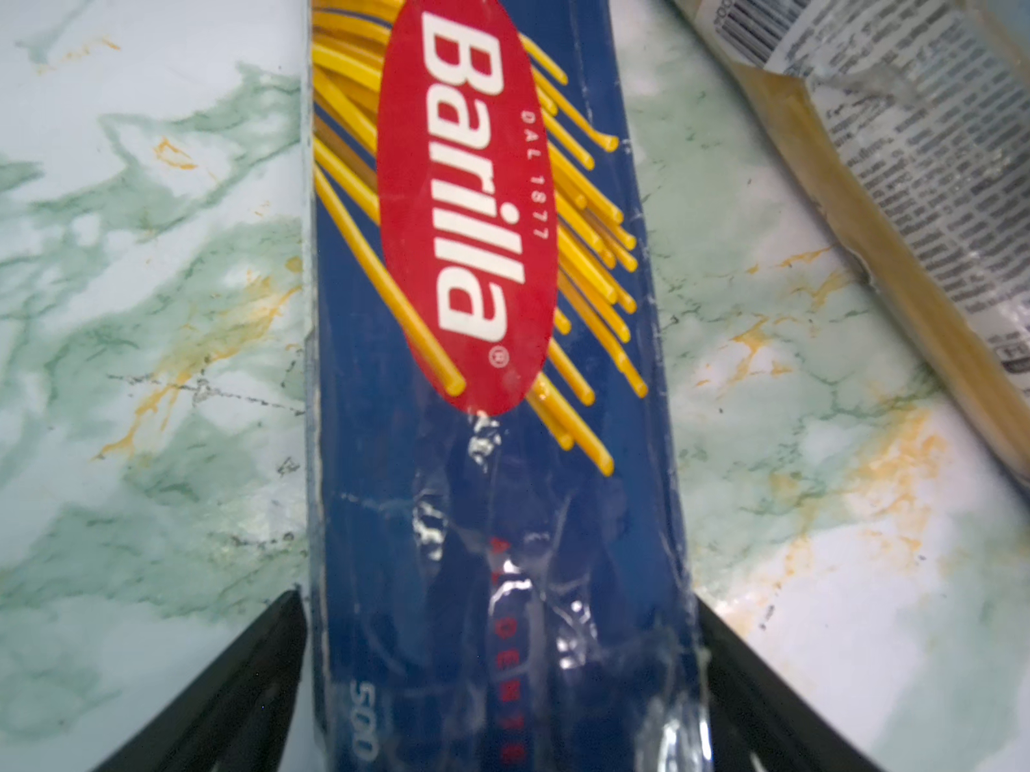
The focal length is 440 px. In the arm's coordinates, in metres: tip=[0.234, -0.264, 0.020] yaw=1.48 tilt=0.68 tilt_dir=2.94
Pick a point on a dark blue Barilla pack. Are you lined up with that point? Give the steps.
Dark blue Barilla pack: pixel (481, 405)
Going straight down, the gripper lands at: (475, 614)
Offset right in the picture ≈ -0.001 m
Offset up in the picture ≈ 0.040 m
Picture right, in the arm's axes = (cos(yaw), sin(yaw)) = (cos(1.48), sin(1.48)) = (0.091, 0.996)
Picture up, in the arm's axes = (-sin(yaw), cos(yaw)) = (-0.996, 0.091)
Move = offset right × picture right + offset up × picture up = -0.001 × (0.091, 0.996) + 0.040 × (-0.996, 0.091) = (-0.040, 0.003) m
New position = tip + move = (0.234, -0.264) + (-0.040, 0.003) = (0.194, -0.261) m
Length of the move = √((-0.040)² + 0.003²) = 0.040 m
Lined up (within 0.02 m)? 0.040 ≥ 0.02, so no
